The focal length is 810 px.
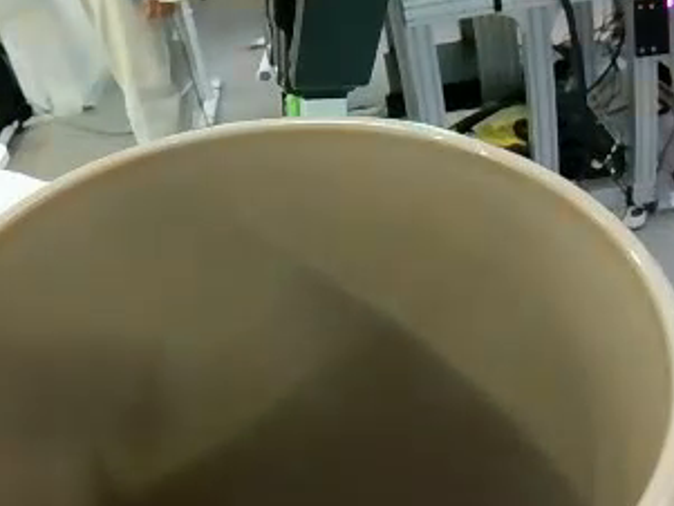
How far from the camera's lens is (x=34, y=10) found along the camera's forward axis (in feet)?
10.740

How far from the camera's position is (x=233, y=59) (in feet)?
11.006

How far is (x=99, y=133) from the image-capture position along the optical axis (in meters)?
3.215

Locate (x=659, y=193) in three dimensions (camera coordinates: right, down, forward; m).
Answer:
(0.929, -0.179, 2.228)

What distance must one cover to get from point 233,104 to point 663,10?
72.77 inches

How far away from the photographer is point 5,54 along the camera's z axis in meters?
3.416

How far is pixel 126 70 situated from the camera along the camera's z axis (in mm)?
2295

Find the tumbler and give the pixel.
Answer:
(292, 430)

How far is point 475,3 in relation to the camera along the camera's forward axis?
1750mm

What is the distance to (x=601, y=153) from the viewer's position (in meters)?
2.126

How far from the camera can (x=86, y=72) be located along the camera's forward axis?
11.283ft

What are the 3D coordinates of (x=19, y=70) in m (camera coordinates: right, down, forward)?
(-1.419, -0.844, 3.439)
